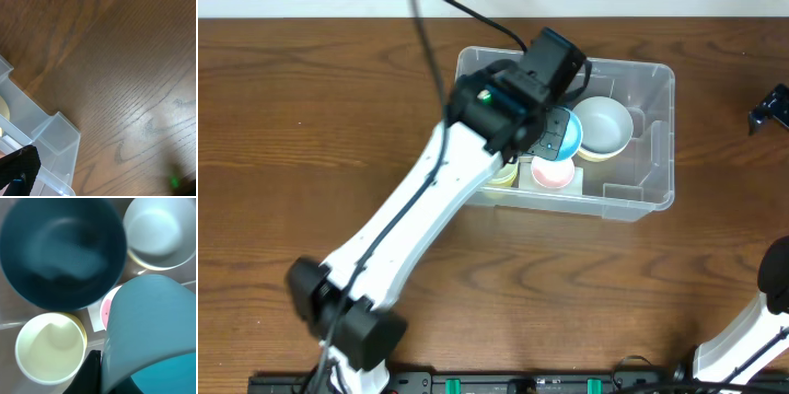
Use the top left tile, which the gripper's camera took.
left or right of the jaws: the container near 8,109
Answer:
left
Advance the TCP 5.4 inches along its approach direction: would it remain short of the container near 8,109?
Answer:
yes
